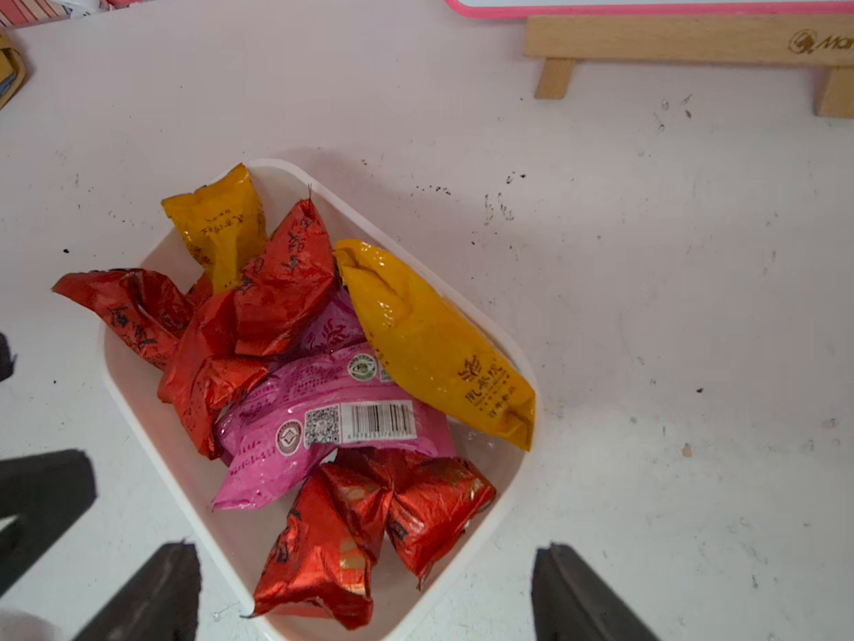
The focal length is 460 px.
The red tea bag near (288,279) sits 7.4 inches from the gripper's fingertips.
